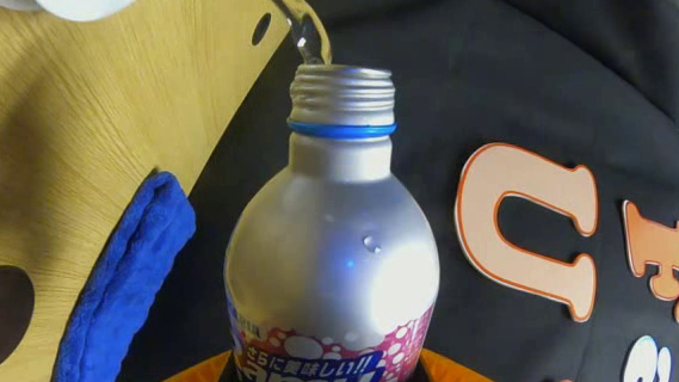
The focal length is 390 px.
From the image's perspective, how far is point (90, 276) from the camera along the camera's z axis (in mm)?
292

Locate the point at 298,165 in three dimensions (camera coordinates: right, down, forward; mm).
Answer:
(-10, -7, 97)

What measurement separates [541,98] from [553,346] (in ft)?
1.650

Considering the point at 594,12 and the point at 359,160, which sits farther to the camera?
the point at 594,12

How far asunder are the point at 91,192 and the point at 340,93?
0.830 feet

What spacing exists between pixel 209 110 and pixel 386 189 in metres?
0.410

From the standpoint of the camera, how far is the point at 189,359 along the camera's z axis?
41.5 centimetres

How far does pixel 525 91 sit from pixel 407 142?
287 millimetres

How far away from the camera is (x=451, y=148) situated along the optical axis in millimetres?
587

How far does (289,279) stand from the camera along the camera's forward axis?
0.087 m

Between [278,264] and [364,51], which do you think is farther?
[364,51]

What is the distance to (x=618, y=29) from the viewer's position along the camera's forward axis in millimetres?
663

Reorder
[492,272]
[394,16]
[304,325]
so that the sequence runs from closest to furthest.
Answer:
[304,325]
[492,272]
[394,16]

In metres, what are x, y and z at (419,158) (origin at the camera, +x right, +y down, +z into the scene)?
(0.122, -0.056, 0.574)

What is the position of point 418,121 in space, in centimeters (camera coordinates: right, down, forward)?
(12.7, -12.6, 59.6)

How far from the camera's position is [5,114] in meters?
0.132

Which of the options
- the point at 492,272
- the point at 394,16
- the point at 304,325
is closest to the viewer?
the point at 304,325

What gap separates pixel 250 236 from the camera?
0.313 ft

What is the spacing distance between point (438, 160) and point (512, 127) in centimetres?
17.8

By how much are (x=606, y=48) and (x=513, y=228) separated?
62.4 cm

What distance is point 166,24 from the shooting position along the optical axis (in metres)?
0.252

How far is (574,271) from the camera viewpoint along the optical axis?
0.533 meters

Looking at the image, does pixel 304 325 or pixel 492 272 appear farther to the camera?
pixel 492 272
